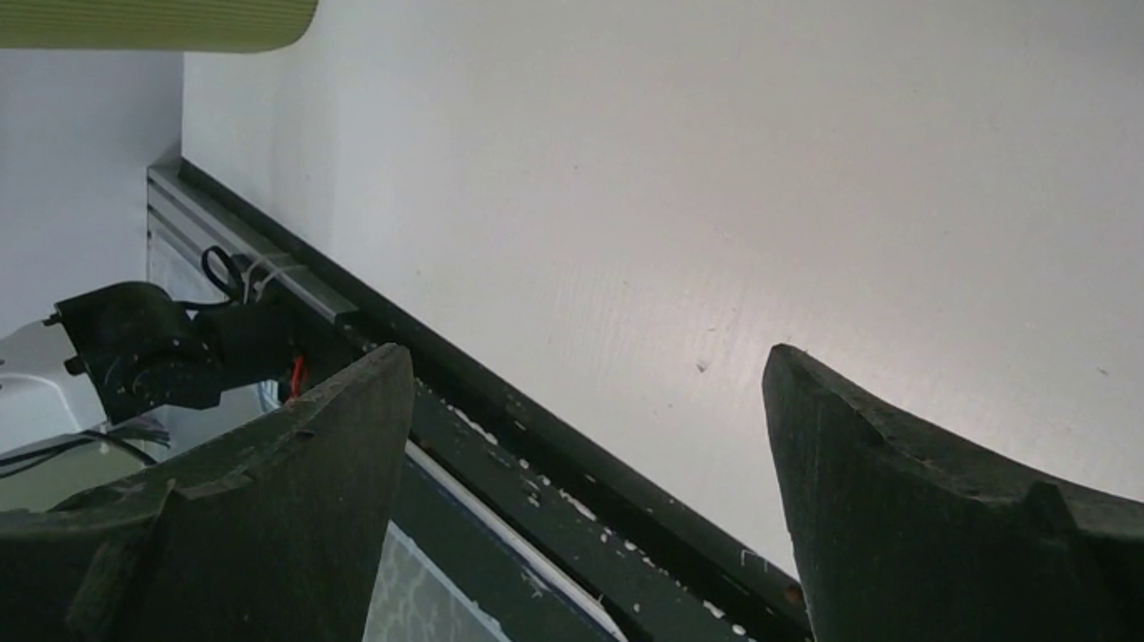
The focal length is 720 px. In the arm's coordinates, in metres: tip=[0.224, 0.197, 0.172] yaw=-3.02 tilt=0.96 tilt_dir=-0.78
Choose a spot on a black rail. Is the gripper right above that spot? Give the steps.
Black rail: pixel (552, 458)
Going straight down, the gripper lands at: (882, 257)
Gap right in the picture ≈ -0.176 m
Gap up in the picture ≈ -0.137 m
Picture right, in the arm's axes = (cos(yaw), sin(yaw)) = (cos(-3.02), sin(-3.02)) = (-0.993, -0.121)
Picture up, in the arm's axes = (-sin(yaw), cos(yaw)) = (0.121, -0.993)
Move = gap right × picture right + gap up × picture up = -0.176 × (-0.993, -0.121) + (-0.137) × (0.121, -0.993) = (0.158, 0.157) m
Goal = tip + move = (0.224, 0.197) + (0.158, 0.157) = (0.382, 0.354) m
Distance to move = √(0.158² + 0.157²) = 0.223 m
Lined up (within 0.02 m)? 0.223 ≥ 0.02, so no
